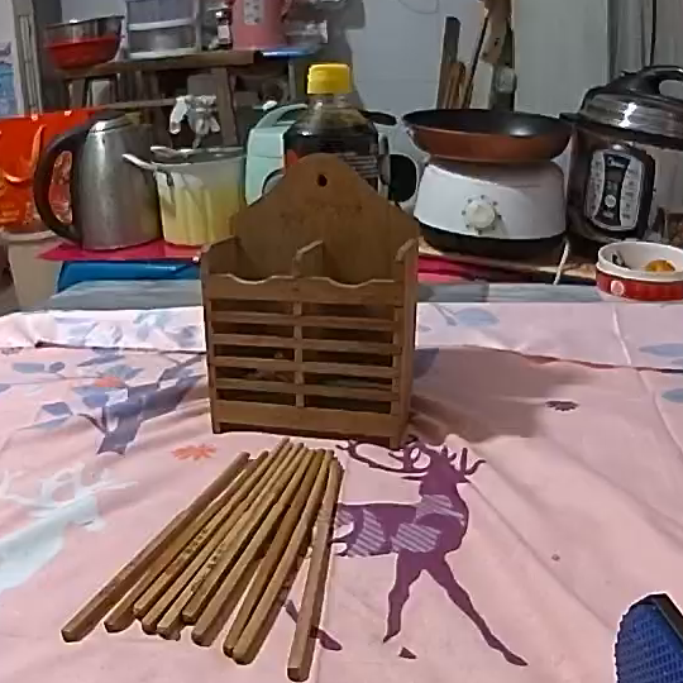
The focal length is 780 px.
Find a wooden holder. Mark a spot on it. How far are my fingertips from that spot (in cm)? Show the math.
Where the fingertips would meet: at (305, 601), depth ≈ 12.9 cm
Wooden holder: at (307, 294), depth ≈ 52.8 cm
Forward = object depth - fingertip depth = 52.8 - 12.9 = 39.9 cm
Right of the fingertips ≈ 0.5 cm
Down from the fingertips ≈ -9.9 cm
Straight-line distance = √(forward² + right² + down²) = √(39.9² + 0.5² + (-9.9)²) = 41.1 cm
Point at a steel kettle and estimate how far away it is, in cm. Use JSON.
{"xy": [110, 191], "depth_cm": 123.2}
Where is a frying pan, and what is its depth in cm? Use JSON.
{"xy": [448, 134], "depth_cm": 100.1}
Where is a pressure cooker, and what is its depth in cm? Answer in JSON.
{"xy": [645, 151], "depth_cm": 95.7}
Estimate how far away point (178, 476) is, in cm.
50.5
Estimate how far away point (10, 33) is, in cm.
231.5
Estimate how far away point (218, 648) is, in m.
0.345
